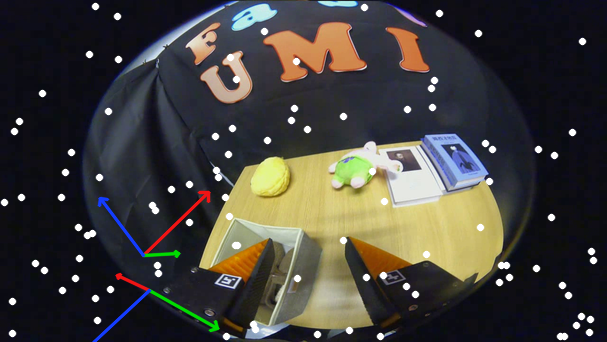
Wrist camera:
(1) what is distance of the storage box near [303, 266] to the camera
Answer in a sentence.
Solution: The depth is 26.1 cm.
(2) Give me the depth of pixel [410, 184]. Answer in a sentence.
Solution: Pixel [410, 184] sits about 42.0 cm away.
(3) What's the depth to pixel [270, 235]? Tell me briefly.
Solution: Close to 34.4 cm.
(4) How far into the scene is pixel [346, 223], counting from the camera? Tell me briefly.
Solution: Approximately 43.8 cm.
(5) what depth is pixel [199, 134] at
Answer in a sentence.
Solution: It's 80.8 cm away.
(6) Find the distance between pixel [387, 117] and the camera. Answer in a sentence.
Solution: It's roughly 62.3 cm from the lens.
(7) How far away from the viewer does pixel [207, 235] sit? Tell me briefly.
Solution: Close to 87.6 cm.
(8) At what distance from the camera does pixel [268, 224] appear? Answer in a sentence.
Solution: The depth is 51.5 cm.
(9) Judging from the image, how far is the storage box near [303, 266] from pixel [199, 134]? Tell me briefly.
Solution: Straight line: 103.4 cm.
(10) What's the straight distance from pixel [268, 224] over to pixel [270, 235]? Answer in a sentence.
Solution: I get 18.1 cm.
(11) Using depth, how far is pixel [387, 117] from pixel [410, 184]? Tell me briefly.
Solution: Close to 40.9 cm.
